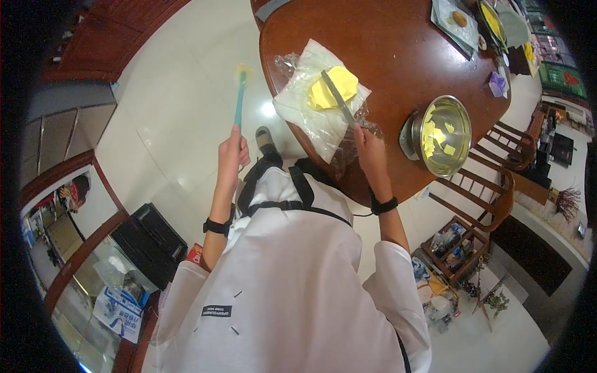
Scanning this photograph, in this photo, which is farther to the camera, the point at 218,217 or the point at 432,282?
the point at 432,282

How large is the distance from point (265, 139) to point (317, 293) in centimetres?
110.4

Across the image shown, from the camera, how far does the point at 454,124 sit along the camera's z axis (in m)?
0.505

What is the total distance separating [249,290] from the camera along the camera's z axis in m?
0.186

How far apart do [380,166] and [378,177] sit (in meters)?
0.028

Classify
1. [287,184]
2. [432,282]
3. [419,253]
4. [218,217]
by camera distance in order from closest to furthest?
[218,217] < [287,184] < [432,282] < [419,253]

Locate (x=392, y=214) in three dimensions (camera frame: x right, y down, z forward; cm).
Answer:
(19.2, 7.0, 41.2)

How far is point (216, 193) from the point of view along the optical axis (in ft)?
1.150

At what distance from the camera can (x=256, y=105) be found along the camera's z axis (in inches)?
44.60

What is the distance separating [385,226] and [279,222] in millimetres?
256

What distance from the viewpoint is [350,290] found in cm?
21.7

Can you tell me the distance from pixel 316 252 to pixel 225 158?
0.252 metres

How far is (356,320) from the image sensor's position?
17.2cm

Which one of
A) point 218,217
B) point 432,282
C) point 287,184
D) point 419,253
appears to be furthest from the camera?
point 419,253

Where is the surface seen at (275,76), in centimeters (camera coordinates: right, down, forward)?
(-9.9, -30.8, 47.5)

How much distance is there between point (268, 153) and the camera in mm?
1190

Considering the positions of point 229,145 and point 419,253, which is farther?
point 419,253

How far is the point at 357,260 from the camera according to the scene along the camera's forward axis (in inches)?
14.78

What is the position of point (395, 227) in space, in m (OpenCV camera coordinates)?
(0.199, 0.099, 0.406)

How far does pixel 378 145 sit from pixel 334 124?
6.69 inches

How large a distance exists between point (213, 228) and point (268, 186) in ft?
0.539

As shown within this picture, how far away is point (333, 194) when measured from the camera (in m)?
0.509
